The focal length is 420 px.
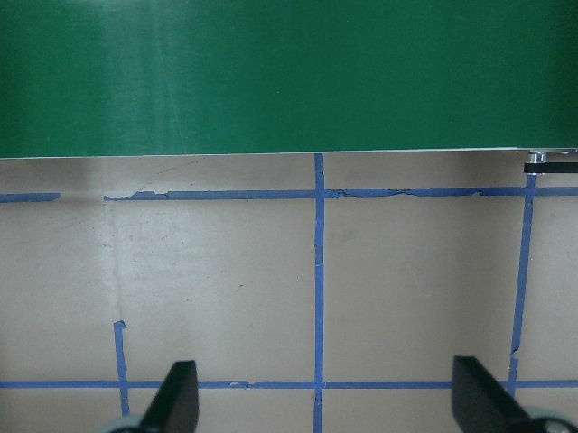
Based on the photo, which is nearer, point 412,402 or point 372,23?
point 372,23

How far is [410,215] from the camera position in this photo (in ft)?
1.586

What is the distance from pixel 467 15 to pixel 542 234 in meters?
0.264

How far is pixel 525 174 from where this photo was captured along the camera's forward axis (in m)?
0.472

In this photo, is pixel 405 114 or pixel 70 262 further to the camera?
pixel 70 262

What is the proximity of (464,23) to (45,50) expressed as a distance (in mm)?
387

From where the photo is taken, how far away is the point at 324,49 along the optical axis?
0.383 m

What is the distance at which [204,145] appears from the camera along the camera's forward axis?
0.397 m

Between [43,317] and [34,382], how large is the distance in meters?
0.094

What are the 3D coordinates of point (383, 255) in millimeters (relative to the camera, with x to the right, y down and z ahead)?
(107, 47, 493)

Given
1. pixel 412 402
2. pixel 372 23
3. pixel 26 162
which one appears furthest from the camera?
pixel 412 402

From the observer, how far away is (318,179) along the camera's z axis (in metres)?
0.478

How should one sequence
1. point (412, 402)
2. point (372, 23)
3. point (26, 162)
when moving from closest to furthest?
point (372, 23), point (26, 162), point (412, 402)

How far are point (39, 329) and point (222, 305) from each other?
0.234 m

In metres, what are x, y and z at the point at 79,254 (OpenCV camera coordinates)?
(-0.256, 0.047, 0.501)

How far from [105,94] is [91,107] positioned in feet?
0.061

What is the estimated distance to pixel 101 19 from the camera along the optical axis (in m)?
0.382

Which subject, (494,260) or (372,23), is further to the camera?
(494,260)

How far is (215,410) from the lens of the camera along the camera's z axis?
0.535 meters

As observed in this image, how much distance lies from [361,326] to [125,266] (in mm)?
294

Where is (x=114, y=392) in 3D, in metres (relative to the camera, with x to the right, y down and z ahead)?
(-0.228, 0.227, 0.534)

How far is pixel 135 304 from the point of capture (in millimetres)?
511

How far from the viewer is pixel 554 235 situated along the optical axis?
0.484 metres
